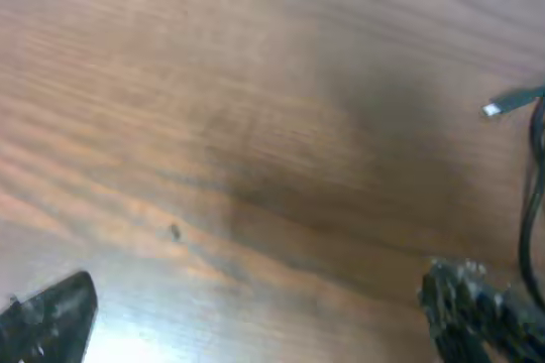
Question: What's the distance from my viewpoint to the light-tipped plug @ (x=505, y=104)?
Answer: About 0.220 m.

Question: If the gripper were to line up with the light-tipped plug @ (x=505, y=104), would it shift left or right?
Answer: Right.

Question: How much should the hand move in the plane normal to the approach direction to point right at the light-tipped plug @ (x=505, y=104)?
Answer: 0.173 m to the right, then 0.027 m up.

